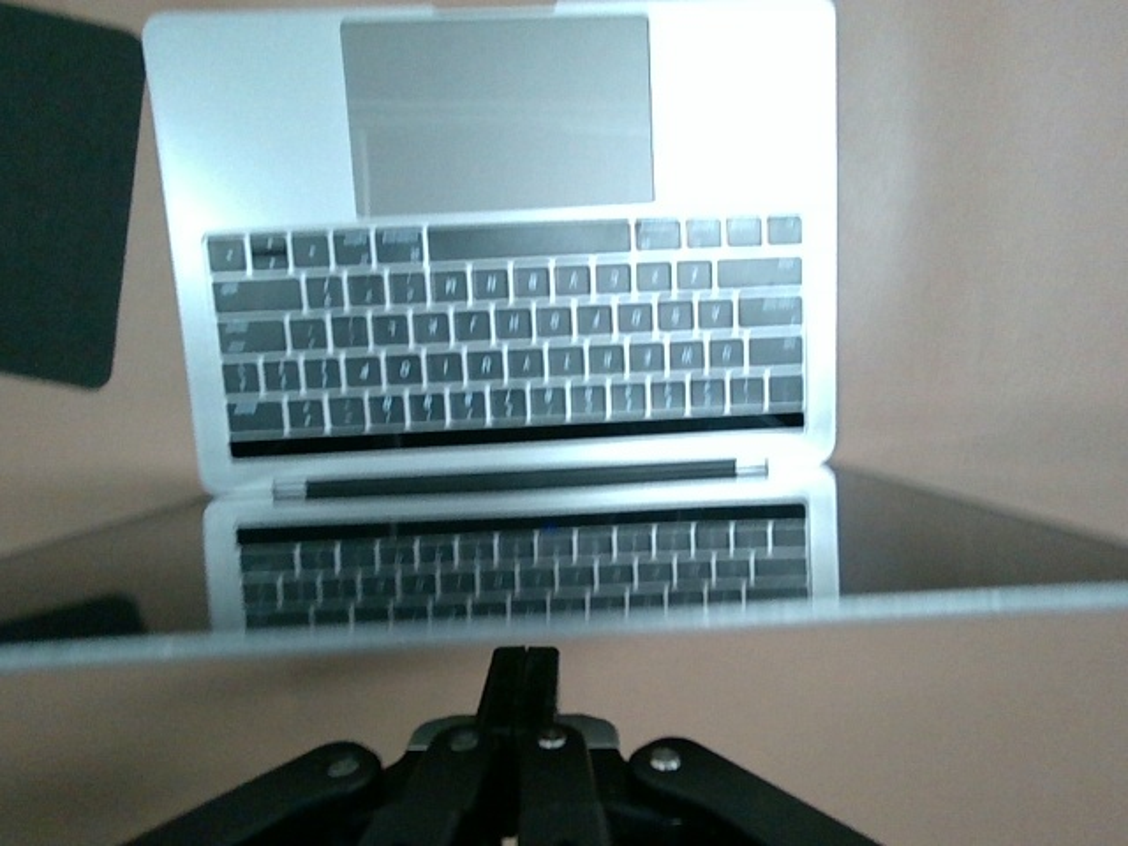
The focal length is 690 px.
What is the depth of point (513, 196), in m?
0.308
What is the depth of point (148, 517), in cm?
32.6
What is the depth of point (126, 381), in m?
0.317
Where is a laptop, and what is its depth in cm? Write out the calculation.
Position in the image: (506, 256)
Edges: (178, 295), (833, 278)
Apparent span = √((833 - 178)² + (295 - 278)²) = 655 px
True span ≈ 30.2 cm
Distance = focal length · true span / apparent span = 690 · 30.2 / 655 = 31.8 cm
